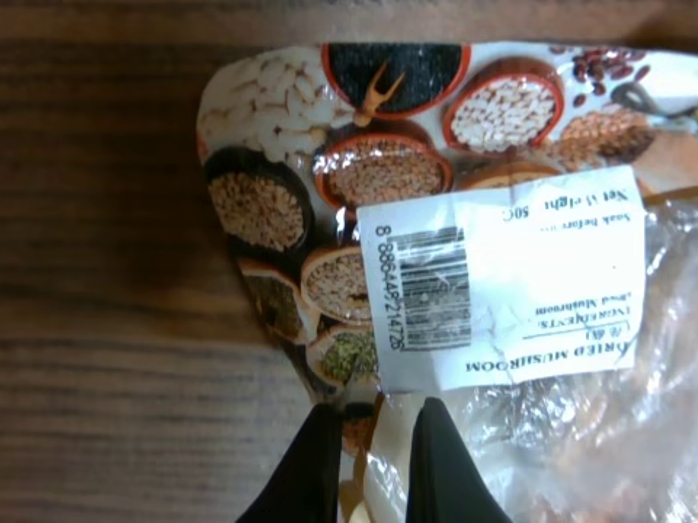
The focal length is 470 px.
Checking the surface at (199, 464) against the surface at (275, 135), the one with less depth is the surface at (275, 135).
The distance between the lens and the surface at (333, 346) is 88 mm.
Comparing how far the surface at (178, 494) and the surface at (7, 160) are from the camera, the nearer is the surface at (7, 160).
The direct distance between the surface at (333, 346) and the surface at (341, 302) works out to 9 mm.
